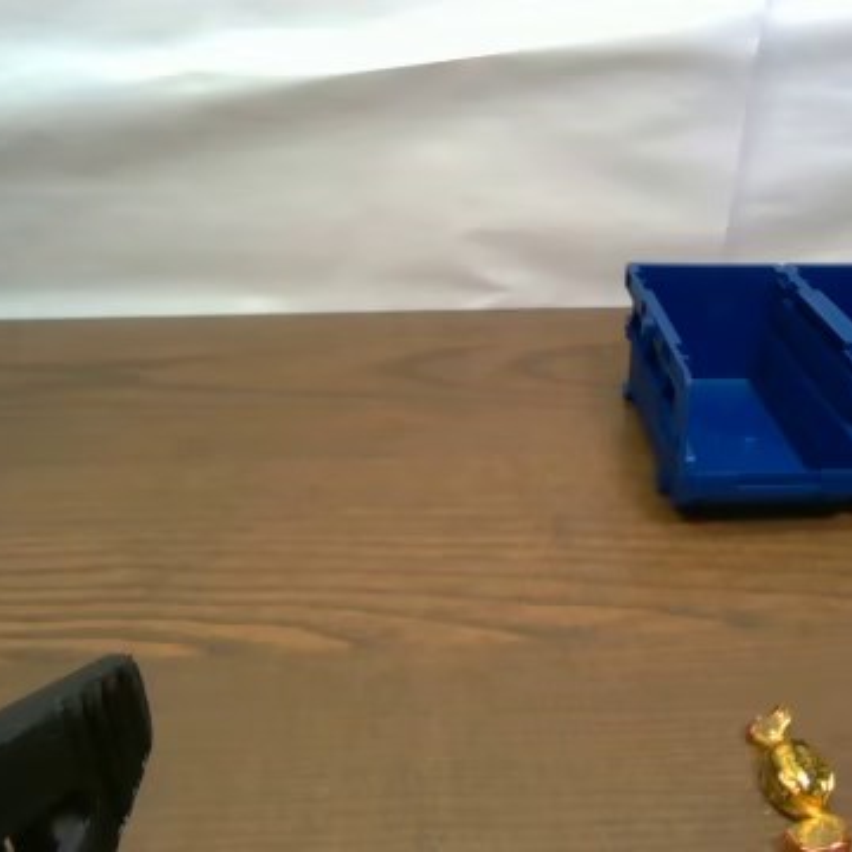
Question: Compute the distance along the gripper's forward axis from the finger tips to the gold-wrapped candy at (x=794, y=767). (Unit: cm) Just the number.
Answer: 11.6

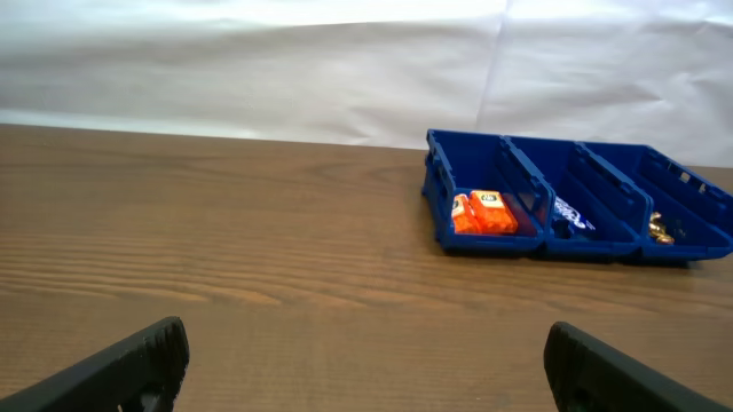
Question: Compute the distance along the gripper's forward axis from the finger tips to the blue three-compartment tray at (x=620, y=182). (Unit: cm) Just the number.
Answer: 30.5

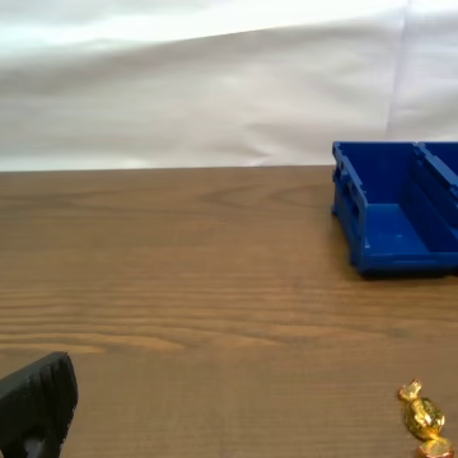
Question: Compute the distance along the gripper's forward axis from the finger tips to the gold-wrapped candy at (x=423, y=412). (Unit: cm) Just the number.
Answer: 11.6

